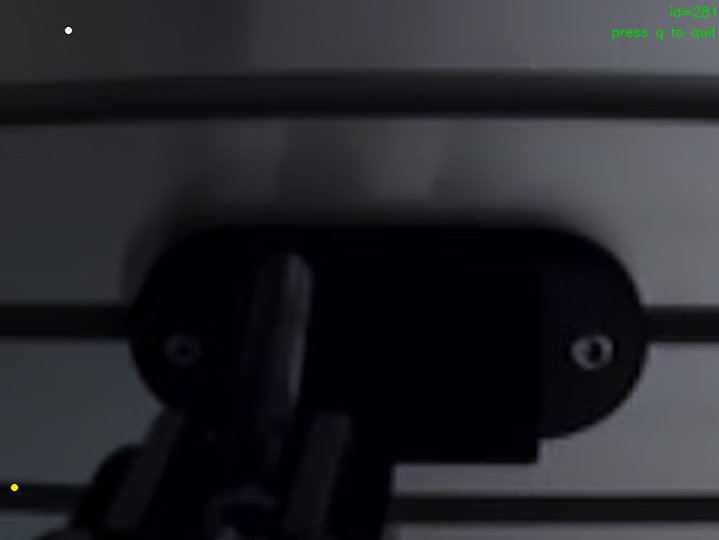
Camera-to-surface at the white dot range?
8.8 in
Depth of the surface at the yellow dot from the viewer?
11.4 in
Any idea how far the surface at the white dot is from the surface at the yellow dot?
4.8 in
